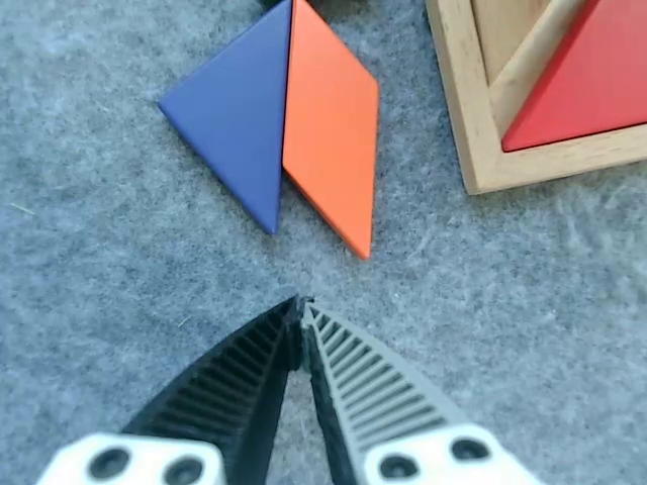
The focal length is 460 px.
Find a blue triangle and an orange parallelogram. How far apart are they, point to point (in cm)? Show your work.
Blue triangle: at (238, 111), depth ≈ 12.0 cm
Orange parallelogram: at (332, 126), depth ≈ 12.2 cm
Offset across the image ≈ 2.5 cm
Depth offset = 12.2 - 12.0 = 0.2 cm
Straight-line distance = √(offset across the image² + depth offset²) = √(2.5² + 0.2²) = 2.5 cm
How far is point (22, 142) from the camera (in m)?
0.12
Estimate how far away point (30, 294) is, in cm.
12.3
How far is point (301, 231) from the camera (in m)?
0.13
